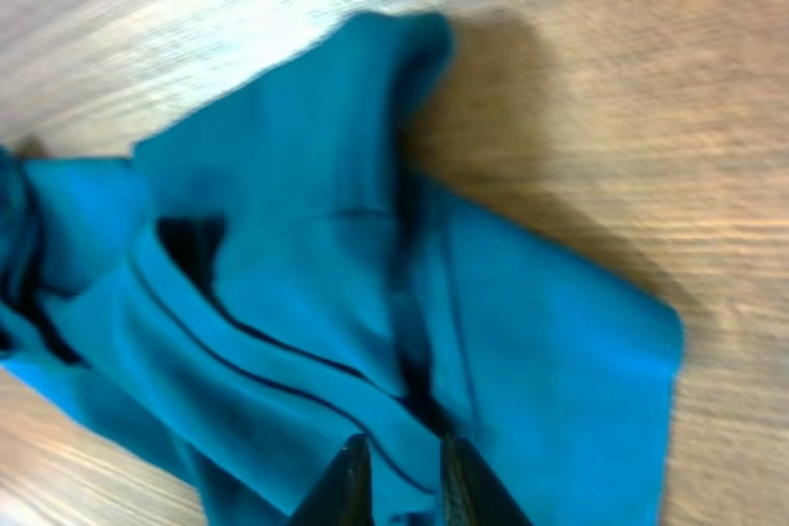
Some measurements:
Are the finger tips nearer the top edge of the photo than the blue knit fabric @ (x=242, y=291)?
no
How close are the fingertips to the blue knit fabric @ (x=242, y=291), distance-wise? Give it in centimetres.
10.0cm
